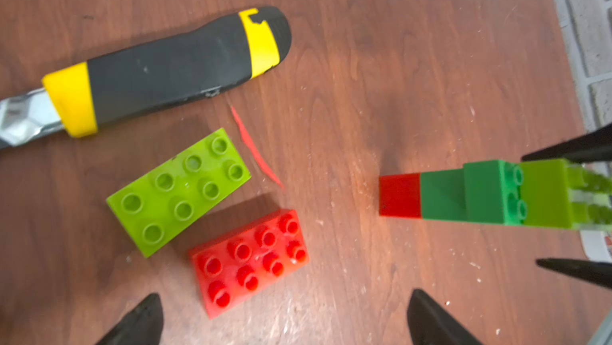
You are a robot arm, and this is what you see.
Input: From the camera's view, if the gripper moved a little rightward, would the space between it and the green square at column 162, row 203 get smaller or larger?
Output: Larger
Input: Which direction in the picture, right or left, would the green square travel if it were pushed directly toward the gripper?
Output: Right
